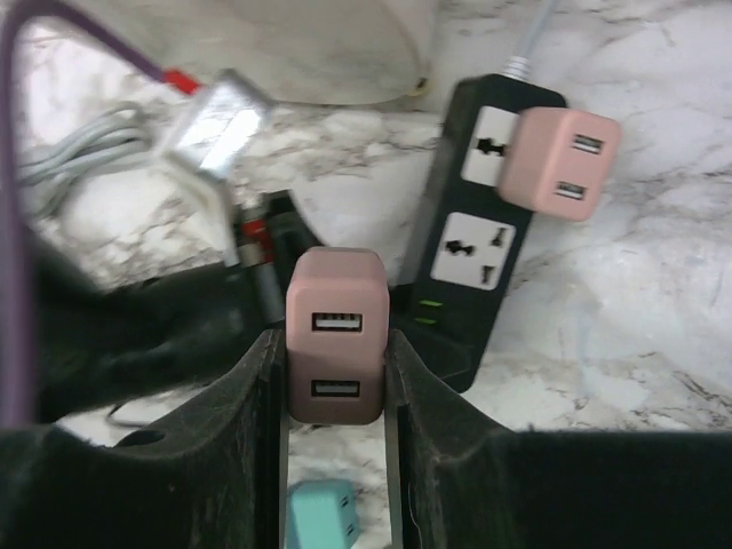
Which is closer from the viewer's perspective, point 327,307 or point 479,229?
point 327,307

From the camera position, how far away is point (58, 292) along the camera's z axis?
171 mm

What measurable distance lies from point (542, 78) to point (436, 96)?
0.07 m

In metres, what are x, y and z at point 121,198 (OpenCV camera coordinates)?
(-0.212, -0.066, 0.425)

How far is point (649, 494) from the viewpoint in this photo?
0.102 feet

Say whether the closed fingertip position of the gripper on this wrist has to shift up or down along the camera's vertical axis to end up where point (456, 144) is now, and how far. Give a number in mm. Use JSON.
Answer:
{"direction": "up", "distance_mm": 79}

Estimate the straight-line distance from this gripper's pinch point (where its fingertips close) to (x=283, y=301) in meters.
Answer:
0.07

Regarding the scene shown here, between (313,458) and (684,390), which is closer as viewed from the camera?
(684,390)

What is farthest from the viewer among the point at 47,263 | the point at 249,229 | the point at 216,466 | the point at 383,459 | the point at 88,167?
the point at 88,167

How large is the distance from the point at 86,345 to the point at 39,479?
0.18 meters

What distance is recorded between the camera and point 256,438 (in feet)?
0.28

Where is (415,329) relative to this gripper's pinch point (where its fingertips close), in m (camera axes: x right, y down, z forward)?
(0.032, 0.007, 0.091)

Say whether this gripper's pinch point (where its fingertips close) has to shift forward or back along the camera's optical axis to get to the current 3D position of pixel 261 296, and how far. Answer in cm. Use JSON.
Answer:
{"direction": "forward", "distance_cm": 5.9}

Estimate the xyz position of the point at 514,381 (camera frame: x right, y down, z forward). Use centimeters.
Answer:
(8.9, 6.4, 30.0)

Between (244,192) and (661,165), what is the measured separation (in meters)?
0.28

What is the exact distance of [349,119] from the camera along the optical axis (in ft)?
1.13

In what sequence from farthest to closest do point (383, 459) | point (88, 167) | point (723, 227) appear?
point (88, 167)
point (383, 459)
point (723, 227)

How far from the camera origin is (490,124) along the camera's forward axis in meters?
0.23

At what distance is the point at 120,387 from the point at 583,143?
219mm

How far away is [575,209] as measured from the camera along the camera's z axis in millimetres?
201

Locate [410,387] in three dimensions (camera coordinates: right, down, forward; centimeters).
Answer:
(0.8, 2.2, 9.6)

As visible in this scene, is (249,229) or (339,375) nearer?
(339,375)

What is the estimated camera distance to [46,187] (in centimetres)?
42.1

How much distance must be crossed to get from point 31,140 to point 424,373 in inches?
20.62

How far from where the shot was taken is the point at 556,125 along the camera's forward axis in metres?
0.20

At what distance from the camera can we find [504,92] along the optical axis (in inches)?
8.79

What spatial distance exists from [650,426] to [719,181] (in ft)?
0.45
